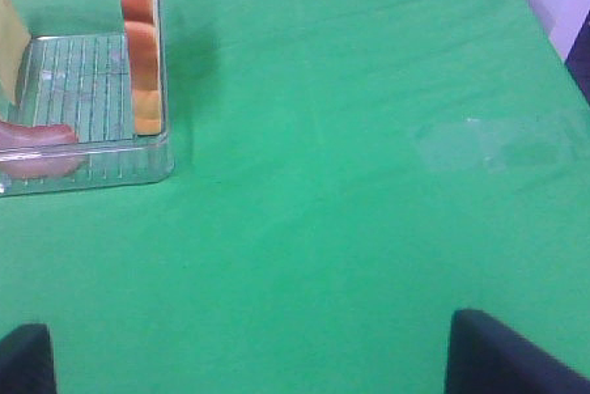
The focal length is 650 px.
(1) Side of the green cloth at pixel 397,162 with respect to the end effector: left or right? Tell me briefly.
Solution: Going by the photo, right.
(2) Tell me the distance from the camera to the green cloth at pixel 397,162. A rough figure will do. Tell me briefly.
Solution: Roughly 47 cm.
